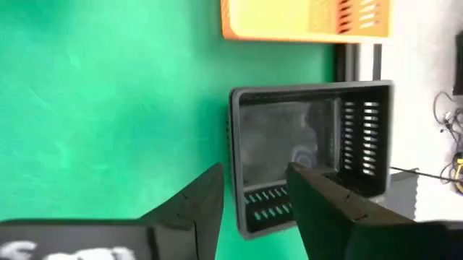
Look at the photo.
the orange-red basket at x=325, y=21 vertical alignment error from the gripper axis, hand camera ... Up 0.077m
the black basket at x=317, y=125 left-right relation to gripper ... Right
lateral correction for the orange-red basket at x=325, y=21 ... Right 0.083m
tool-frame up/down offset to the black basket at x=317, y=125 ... Down 0.024m
